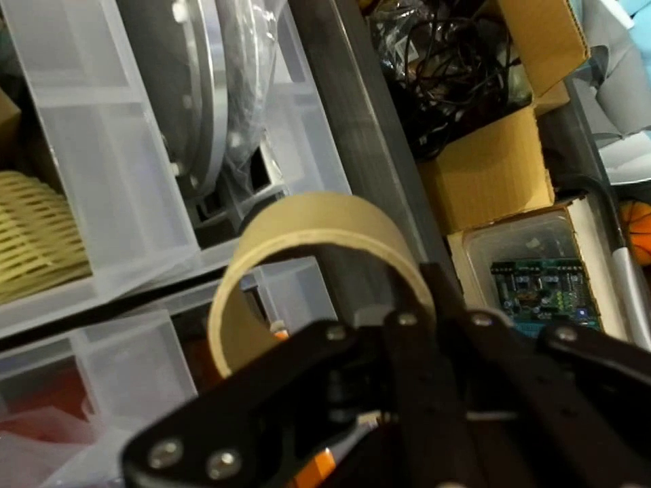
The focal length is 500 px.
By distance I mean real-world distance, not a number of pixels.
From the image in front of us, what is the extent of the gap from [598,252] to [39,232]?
1.593 ft

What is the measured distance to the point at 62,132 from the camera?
210 mm

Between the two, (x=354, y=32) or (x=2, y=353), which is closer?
(x=2, y=353)

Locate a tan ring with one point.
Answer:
(326, 214)

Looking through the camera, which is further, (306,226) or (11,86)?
(11,86)

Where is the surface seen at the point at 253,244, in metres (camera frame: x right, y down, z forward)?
(-0.022, 0.000, 0.150)

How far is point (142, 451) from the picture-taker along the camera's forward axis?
0.271 feet

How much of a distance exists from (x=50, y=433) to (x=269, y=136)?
18.8 cm

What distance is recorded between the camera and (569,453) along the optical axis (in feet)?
0.250

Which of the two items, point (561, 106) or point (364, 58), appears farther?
point (561, 106)

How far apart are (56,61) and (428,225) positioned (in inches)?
8.74

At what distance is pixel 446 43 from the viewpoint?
572mm

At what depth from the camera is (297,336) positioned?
0.387ft

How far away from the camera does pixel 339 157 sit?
1.062ft

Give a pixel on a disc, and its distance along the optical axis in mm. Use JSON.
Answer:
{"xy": [210, 115], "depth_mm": 273}

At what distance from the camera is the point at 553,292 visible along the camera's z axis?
53.5 centimetres

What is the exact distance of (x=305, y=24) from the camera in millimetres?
332

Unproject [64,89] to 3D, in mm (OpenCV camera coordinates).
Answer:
(-112, -66, 214)

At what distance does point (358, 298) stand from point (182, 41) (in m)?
0.202
